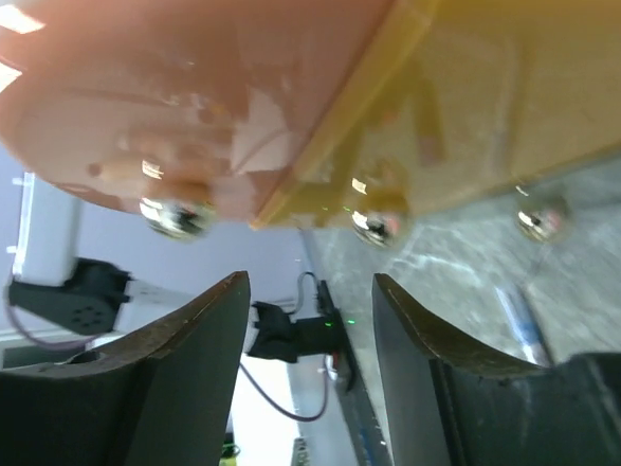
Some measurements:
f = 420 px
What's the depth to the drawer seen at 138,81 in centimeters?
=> 7.6 cm
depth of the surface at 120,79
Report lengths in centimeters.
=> 7.5 cm
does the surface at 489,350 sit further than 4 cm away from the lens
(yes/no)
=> Yes
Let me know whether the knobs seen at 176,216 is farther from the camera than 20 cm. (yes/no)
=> No
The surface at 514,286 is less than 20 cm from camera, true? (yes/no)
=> No
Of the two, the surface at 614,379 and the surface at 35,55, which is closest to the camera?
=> The surface at 614,379
